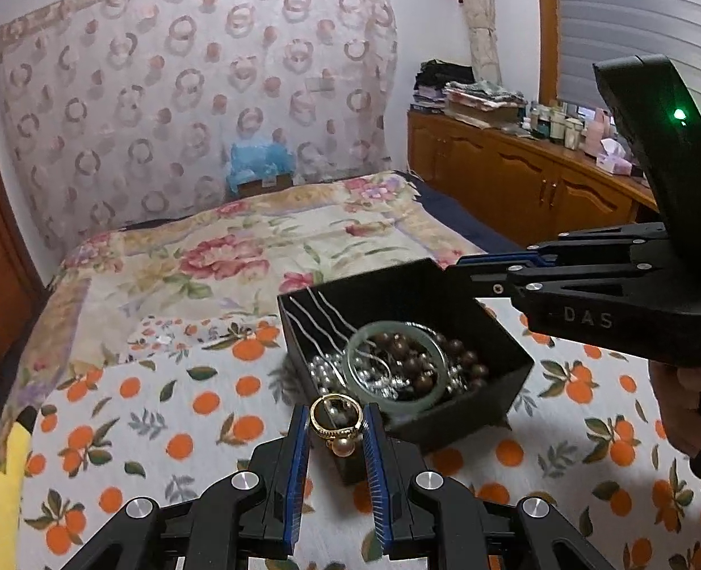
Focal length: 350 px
(1) Taking depth into account, what's the distance between the spot at (462, 73) and the spot at (273, 430)?
Solution: 222.6 centimeters
(2) Judging from the image, how far is the spot at (540, 240) from the spot at (414, 78)?
Solution: 133.8 centimeters
(3) am i right that the spot at (462, 73) is further from camera than the spot at (273, 430)
Solution: Yes
(4) Need the closer of the spot at (540, 240) and the spot at (59, 437) to the camera.
Solution: The spot at (59, 437)
(5) Depth of the spot at (617, 286) from the viewer?
Solution: 10.0 centimeters
(6) I wonder if the spot at (118, 308) is further away from the camera than the spot at (414, 78).
Solution: No
(7) What distance is there between the spot at (617, 286) and the spot at (118, 308)?
Solution: 99.4 centimeters
